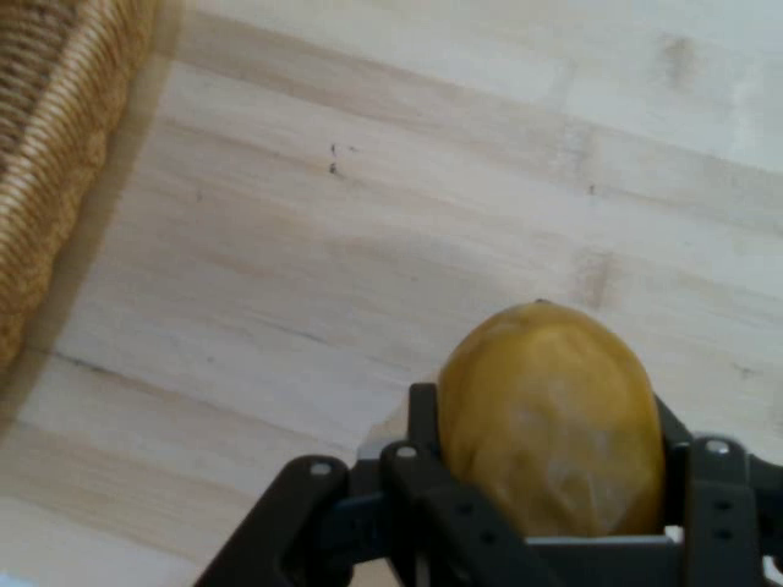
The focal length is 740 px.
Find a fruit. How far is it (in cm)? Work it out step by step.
Location: (552, 420)
Endpoints: (438, 418), (658, 418)
Apparent span = 658 - 438 = 220 px
Physical span ≈ 4.4 cm
Depth = focal length × physical span / apparent span = 740 × 4.4 / 220 = 14.8 cm
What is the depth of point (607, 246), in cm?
26.1
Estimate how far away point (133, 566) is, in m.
0.225
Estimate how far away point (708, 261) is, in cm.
25.9
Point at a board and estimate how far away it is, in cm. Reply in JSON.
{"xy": [404, 232], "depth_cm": 26.2}
